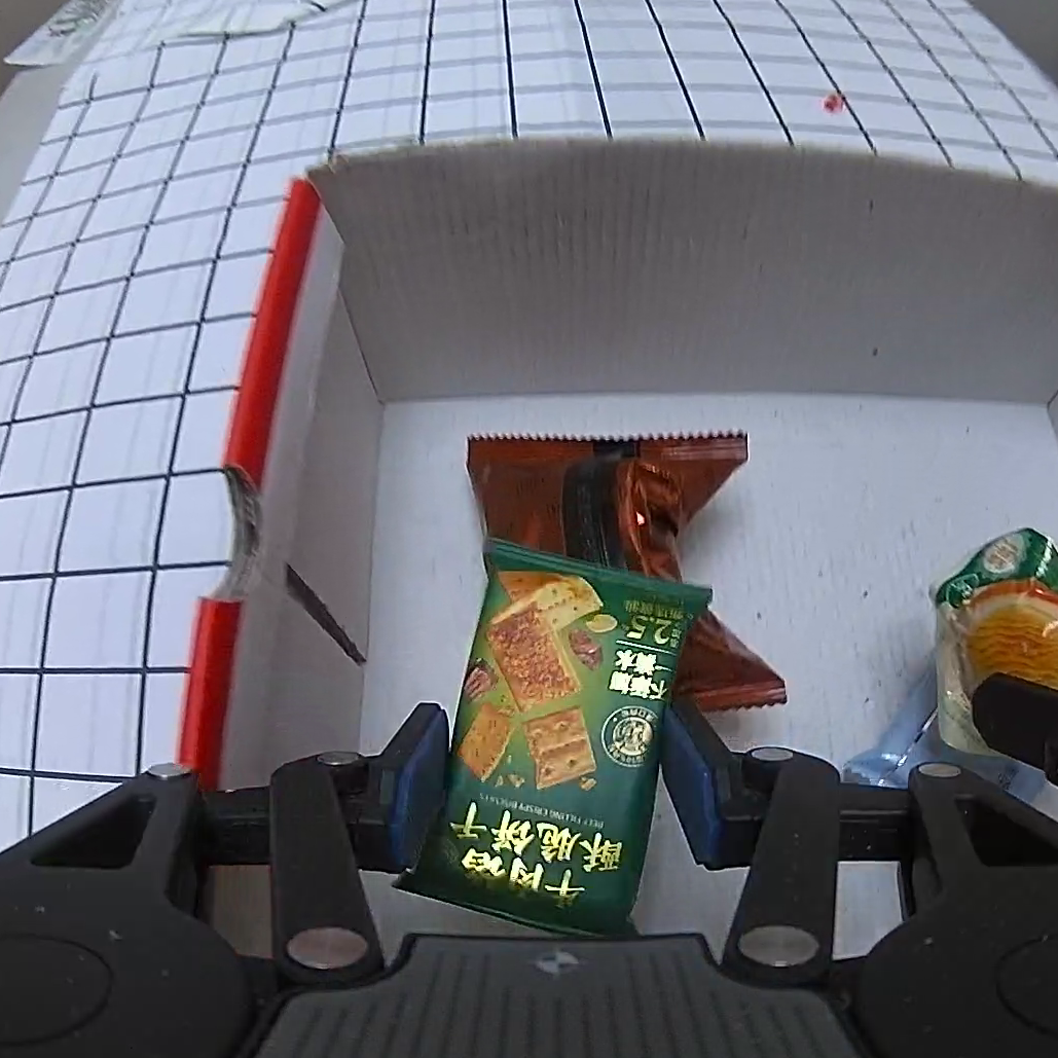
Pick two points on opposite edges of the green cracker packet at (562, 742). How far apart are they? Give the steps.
Actual size ~ 4.1 cm
Edges: (456, 717), (657, 766)
Apparent size = sqrt((657 - 456)**2 + (766 - 717)**2) = 207 px
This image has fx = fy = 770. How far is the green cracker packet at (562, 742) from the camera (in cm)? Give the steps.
Distance from the camera = focal length * actual size / apparent size = 770 * 4.1 / 207 = 15.3 cm
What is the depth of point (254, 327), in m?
0.162
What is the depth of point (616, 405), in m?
0.276
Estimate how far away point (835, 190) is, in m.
0.194
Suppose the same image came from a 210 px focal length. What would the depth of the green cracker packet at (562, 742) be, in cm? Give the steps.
Distance from the camera = focal length * actual size / apparent size = 210 * 4.1 / 207 = 4.2 cm
